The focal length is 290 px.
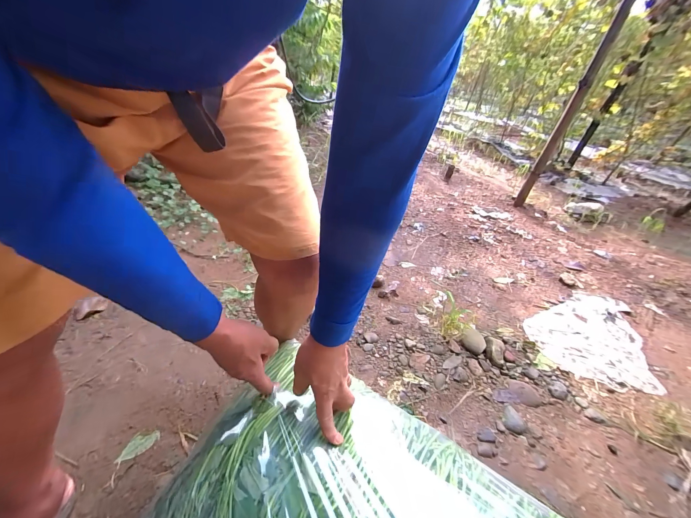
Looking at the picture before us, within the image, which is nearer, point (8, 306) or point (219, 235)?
point (8, 306)

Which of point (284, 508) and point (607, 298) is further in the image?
point (607, 298)

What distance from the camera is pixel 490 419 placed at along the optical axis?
0.73 meters

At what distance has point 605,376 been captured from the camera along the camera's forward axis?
84.5cm

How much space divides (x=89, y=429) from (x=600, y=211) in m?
2.75

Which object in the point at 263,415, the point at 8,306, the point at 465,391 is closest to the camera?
the point at 8,306

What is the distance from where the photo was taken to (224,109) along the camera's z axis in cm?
37.9

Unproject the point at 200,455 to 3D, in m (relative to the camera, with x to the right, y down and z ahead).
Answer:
(-0.204, 0.277, 0.410)

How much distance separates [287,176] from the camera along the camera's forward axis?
1.342ft

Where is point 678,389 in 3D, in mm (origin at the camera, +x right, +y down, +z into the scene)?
(1001, 392, 876)

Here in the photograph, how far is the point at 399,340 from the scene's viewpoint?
90.7 cm

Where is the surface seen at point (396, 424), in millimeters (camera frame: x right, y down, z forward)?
(85, 277, 488)

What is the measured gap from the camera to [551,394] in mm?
788

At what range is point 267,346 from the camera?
45.0 cm

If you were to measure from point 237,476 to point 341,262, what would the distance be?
0.31 metres

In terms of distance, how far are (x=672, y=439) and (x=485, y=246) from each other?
85.0cm

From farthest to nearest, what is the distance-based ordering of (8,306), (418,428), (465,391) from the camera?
(465,391) > (418,428) > (8,306)

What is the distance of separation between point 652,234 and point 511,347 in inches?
76.09

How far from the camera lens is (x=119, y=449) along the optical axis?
61.8cm

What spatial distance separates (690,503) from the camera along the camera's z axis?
0.62 metres

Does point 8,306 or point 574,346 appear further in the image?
point 574,346

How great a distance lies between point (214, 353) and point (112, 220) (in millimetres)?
218

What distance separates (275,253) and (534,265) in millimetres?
1263
